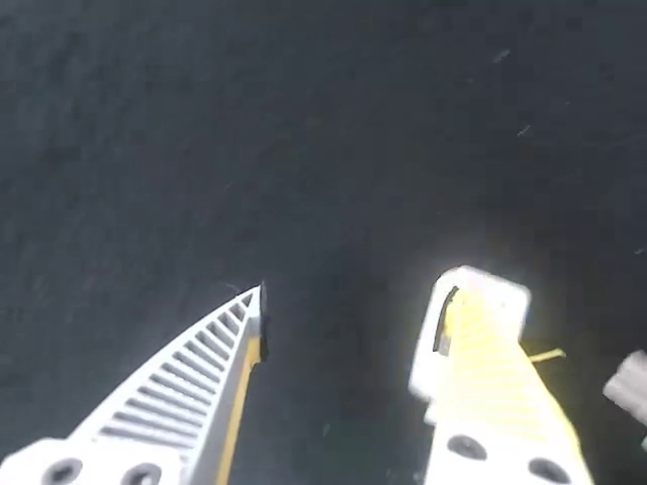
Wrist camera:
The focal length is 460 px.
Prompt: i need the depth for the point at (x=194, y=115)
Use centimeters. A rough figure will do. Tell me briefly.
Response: The point at (x=194, y=115) appears at a camera distance of 20 centimeters.

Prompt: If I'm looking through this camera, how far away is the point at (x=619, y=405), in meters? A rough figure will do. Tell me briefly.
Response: The depth of the point at (x=619, y=405) is 0.18 meters.

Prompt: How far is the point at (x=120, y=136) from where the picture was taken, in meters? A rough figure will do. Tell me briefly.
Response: The distance from the camera to the point at (x=120, y=136) is 0.19 meters.

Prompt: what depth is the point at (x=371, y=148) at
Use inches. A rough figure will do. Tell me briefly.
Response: Relative to the camera, the point at (x=371, y=148) sits at a depth of 8 inches.

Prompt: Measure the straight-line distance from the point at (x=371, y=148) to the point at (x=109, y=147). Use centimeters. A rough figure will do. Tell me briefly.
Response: The point at (x=371, y=148) and the point at (x=109, y=147) sit about 11 centimeters from each other.

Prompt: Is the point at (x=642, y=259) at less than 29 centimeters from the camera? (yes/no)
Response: Yes.

